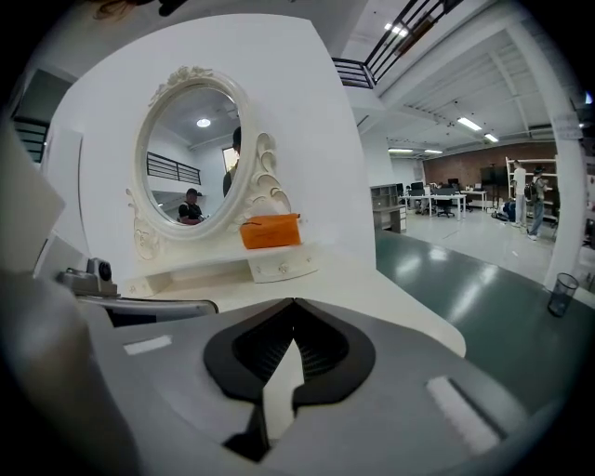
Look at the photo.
Operator: Depth to the spot at (293, 166), please. (in m) Roughly is fine.
Robot: 0.42
Operator: Determine the distance from the spot at (394, 294) to the spot at (293, 166). (in m) Roughly is fine.
Robot: 0.42
Operator: Checking: how far is the spot at (365, 207) from my camera right now? (in m) Roughly is fine.
Robot: 0.51
Operator: Which of these two is further from the camera: the spot at (204, 250), the spot at (394, 294)?
Robot: spot at (204, 250)
Operator: At what distance from the camera does the spot at (344, 111) appear? (in m) Roughly is fine.
Robot: 0.43
Operator: Report the depth difference of the spot at (168, 226) with respect to the spot at (249, 237). (in m) Roughly is fine.
Robot: 0.06
Operator: Distance between the spot at (204, 250) and the spot at (365, 207) please
(in m) Roughly is fine.
Robot: 0.61
